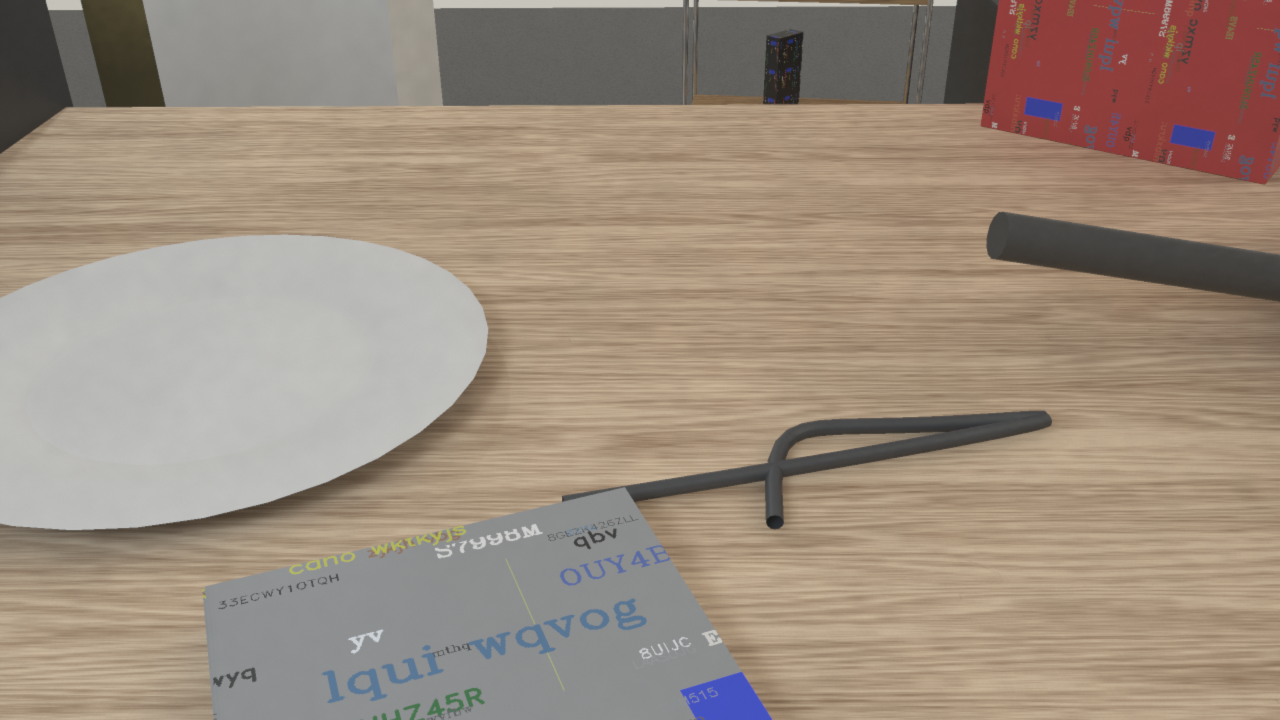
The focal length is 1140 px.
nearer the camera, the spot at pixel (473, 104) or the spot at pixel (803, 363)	The spot at pixel (803, 363).
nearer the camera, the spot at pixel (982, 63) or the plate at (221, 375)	The plate at (221, 375).
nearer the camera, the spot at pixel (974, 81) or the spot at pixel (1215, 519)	The spot at pixel (1215, 519).
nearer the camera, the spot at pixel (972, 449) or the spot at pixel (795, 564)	The spot at pixel (795, 564).
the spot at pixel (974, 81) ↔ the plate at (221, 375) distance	238.4 cm.
